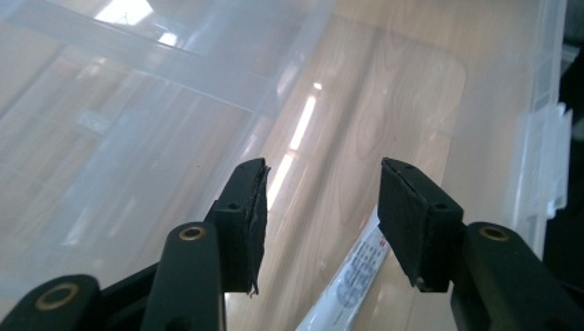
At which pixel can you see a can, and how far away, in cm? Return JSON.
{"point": null, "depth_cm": null}
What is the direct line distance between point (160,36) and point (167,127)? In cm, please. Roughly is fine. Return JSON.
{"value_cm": 10}
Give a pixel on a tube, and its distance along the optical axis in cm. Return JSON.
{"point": [351, 283], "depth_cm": 21}
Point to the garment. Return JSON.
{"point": null}
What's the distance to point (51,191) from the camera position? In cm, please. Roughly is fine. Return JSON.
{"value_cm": 24}
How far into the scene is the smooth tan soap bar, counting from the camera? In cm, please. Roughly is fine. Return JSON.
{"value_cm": null}
